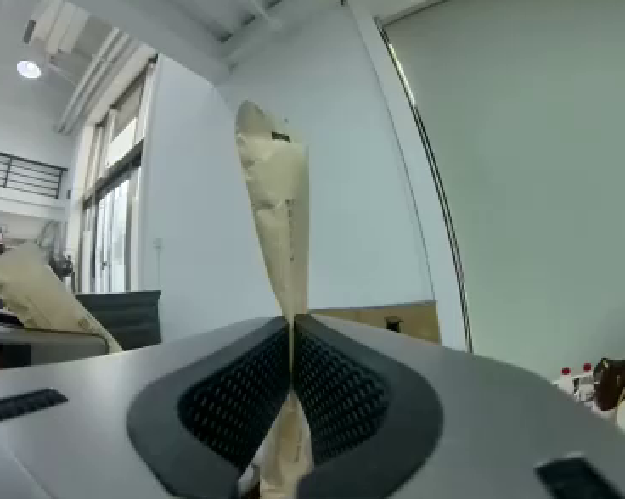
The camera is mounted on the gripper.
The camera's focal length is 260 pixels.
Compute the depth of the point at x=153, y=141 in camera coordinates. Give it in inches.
About 82.6 inches.
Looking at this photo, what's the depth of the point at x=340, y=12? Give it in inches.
About 44.6 inches.
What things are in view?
Gripper, cream-coloured packets, windows, railing, ceiling light, red-capped bottles
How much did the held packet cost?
I can't tell its price from the photo.
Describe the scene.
A gripper with two dark, textured fingers pinches a cream-coloured packet upright in a tall room with pale walls. Another similar packet is at the left, near tall windows and an upper-level railing. Some red-capped bottles stand at the lower right, in front of a pale green surface.
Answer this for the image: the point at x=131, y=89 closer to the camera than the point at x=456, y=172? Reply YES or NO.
NO.
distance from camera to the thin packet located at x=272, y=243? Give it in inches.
About 4.3 inches.
